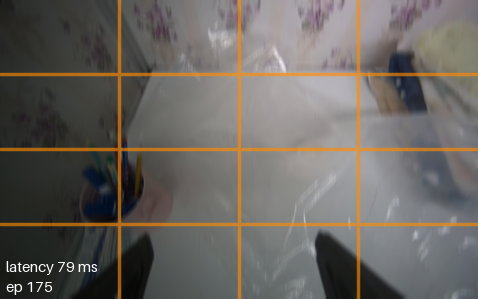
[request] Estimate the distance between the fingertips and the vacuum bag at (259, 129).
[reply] 0.337 metres
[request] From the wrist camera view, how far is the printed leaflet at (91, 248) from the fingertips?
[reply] 0.311 metres
